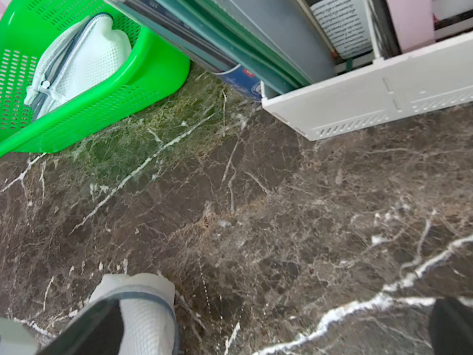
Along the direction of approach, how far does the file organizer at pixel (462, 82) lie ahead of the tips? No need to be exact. 15 centimetres more.
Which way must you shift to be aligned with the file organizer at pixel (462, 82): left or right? Should be right.
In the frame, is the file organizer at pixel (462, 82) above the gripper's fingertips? Yes.
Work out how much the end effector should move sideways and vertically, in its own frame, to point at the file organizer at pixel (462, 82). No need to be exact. You'd move 13 centimetres to the right and 2 centimetres up.
